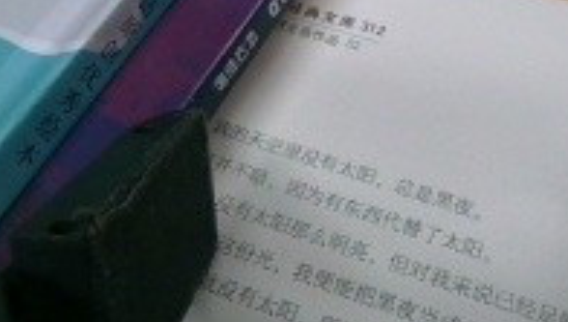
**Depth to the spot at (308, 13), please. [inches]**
The spot at (308, 13) sits about 4.4 in away.

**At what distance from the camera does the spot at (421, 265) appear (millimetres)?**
About 88 mm from the camera.

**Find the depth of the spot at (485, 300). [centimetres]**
It's about 8.5 cm away.

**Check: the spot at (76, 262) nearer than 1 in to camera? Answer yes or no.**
no

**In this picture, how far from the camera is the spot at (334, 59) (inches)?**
Looks like 4.2 in.

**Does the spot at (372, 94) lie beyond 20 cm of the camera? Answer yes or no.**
no

